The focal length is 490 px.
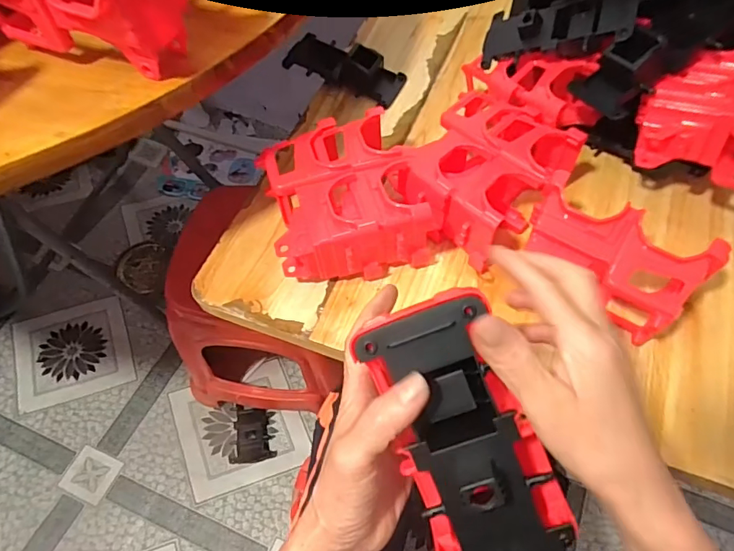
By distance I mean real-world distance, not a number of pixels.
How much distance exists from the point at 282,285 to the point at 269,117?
3.214 feet

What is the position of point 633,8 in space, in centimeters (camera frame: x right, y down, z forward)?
(24.4, -24.4, 44.4)

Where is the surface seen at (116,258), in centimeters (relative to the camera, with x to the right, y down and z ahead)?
(-58.3, -4.0, 112.8)

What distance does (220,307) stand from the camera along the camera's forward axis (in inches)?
18.24

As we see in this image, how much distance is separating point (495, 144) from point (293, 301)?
24.2cm

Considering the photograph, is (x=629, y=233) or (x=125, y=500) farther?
(x=125, y=500)

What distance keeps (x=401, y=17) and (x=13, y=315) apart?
983 millimetres

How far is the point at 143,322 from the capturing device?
3.446 ft

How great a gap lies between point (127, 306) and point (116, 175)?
392 mm

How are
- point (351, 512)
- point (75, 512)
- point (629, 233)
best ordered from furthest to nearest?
1. point (75, 512)
2. point (629, 233)
3. point (351, 512)

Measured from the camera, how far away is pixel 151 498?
86.0 centimetres

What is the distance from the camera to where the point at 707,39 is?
1.449 ft

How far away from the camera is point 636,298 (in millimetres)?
387

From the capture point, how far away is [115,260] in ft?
3.681

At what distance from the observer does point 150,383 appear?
38.53 inches

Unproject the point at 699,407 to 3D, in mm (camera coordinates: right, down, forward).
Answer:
(272, 108, 398)

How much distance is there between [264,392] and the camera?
88.6 cm

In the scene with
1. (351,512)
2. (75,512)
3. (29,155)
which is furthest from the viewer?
(75,512)

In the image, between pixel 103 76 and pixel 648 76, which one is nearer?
pixel 103 76

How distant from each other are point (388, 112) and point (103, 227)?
0.915 meters

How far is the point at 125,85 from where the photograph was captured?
351 mm

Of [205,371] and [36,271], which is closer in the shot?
[205,371]

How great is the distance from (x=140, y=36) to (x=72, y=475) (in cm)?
85.7
